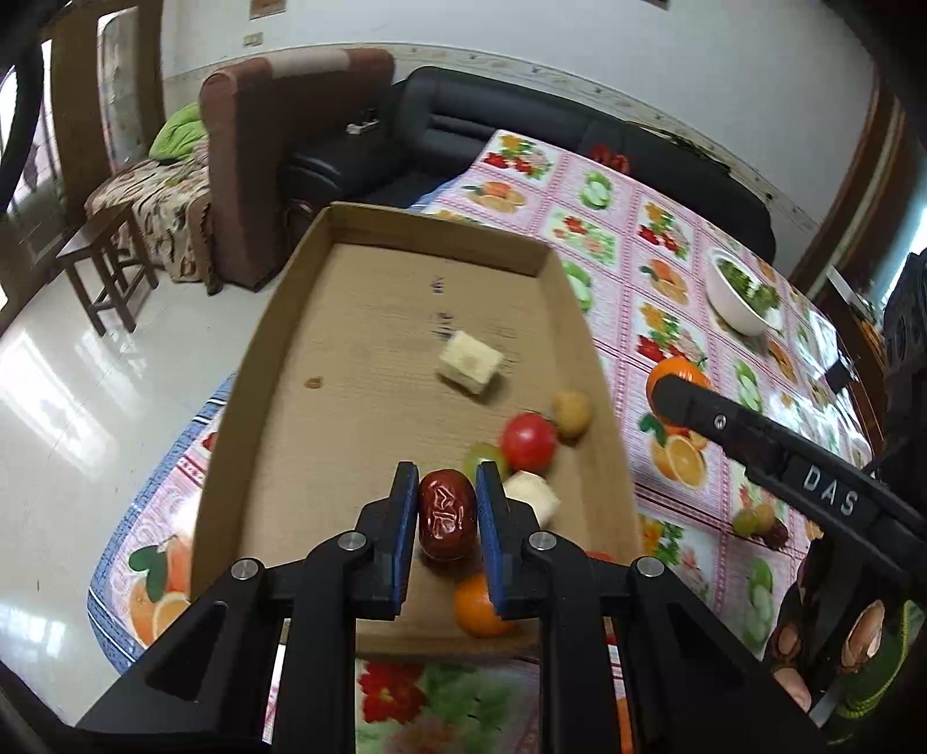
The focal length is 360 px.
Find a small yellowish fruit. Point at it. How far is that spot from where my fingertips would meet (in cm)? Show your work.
Where the fingertips would meet: at (445, 473), depth ≈ 13.1 cm
Small yellowish fruit: at (572, 412), depth ≈ 20.9 cm
Forward = object depth - fingertip depth = 20.9 - 13.1 = 7.8 cm
Right of the fingertips ≈ 7.8 cm
Down from the fingertips ≈ -1.5 cm
Total distance = sqrt(forward^2 + right^2 + down^2) = sqrt(7.8^2 + 7.8^2 + (-1.5)^2) = 11.1 cm
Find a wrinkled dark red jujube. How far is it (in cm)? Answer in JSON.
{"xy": [446, 517], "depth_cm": 10.7}
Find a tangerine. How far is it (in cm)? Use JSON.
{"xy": [478, 606], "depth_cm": 12.7}
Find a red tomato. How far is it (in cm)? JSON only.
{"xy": [528, 441], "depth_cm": 18.3}
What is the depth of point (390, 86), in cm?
126.9
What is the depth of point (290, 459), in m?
0.177
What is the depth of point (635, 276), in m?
0.372
